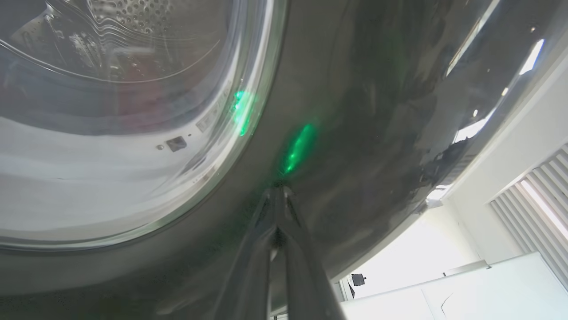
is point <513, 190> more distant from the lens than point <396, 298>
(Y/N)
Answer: Y
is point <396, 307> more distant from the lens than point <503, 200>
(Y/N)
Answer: N
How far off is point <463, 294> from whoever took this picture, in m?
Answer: ~1.23 meters
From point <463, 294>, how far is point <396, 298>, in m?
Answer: ~0.38 meters
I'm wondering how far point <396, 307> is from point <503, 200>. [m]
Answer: ~1.71 meters
